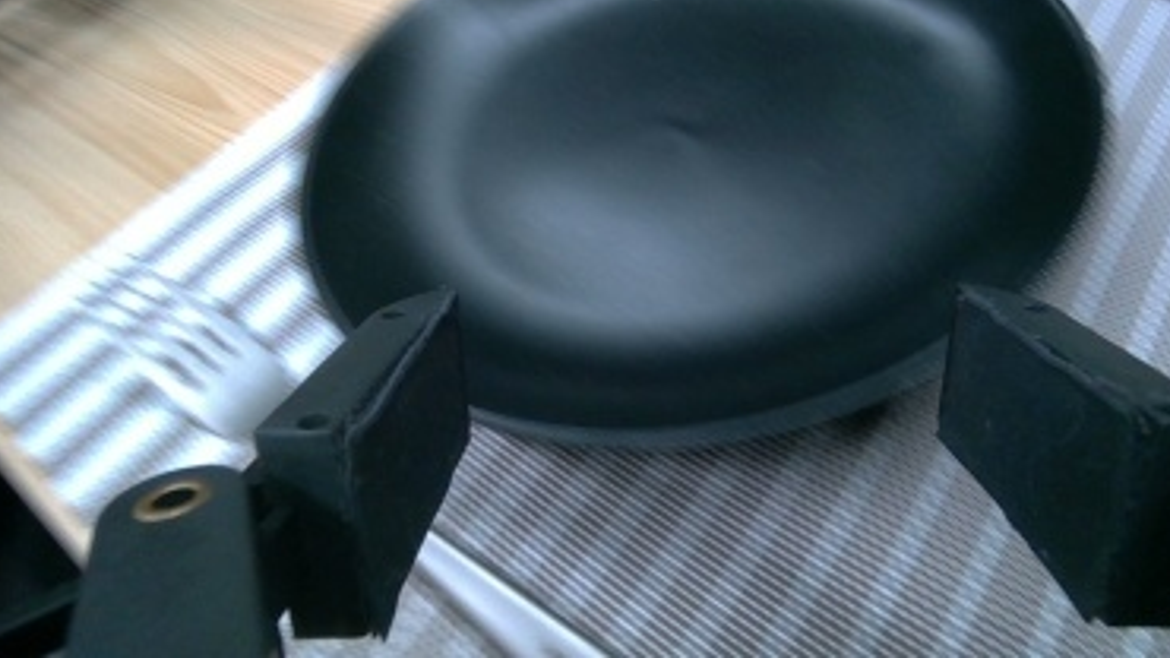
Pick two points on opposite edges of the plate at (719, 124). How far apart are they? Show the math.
Physical size ≈ 20.4 cm
Opposite edges: (308, 172), (1092, 172)
Size in pixels = 1092 - 308 = 784 px
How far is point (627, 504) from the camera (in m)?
0.15
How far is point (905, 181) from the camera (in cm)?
19.2
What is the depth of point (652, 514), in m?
0.15
